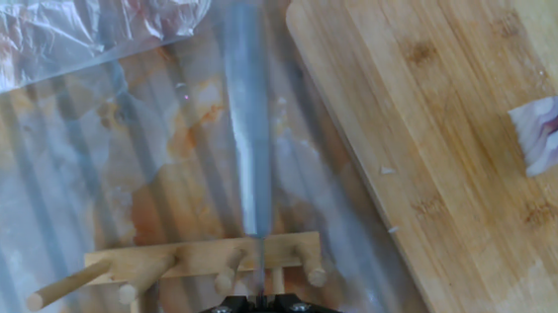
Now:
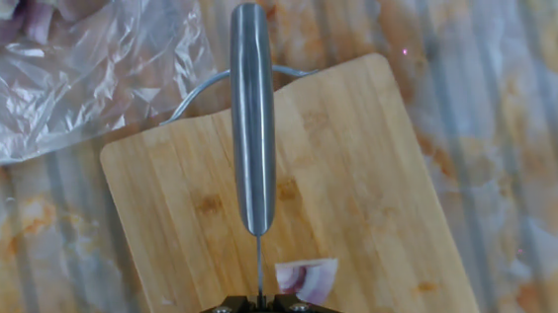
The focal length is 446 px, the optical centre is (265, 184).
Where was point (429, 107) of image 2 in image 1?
out of view
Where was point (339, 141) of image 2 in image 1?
out of view
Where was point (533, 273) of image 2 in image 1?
out of view
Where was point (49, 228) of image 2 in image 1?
[230, 112]
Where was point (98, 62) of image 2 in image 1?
out of view
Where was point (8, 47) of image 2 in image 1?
out of view
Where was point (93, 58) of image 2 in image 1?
out of view
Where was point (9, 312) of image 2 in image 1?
[195, 213]
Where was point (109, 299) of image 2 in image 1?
[309, 184]
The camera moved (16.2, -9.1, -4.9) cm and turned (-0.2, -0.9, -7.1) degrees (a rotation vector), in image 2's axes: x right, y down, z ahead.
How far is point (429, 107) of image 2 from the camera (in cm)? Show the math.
Match in image 1: out of view, so can't triangulate
Depth ≈ 35.9 cm
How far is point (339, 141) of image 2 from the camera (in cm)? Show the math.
Match in image 1: out of view, so can't triangulate
Depth ≈ 34.4 cm
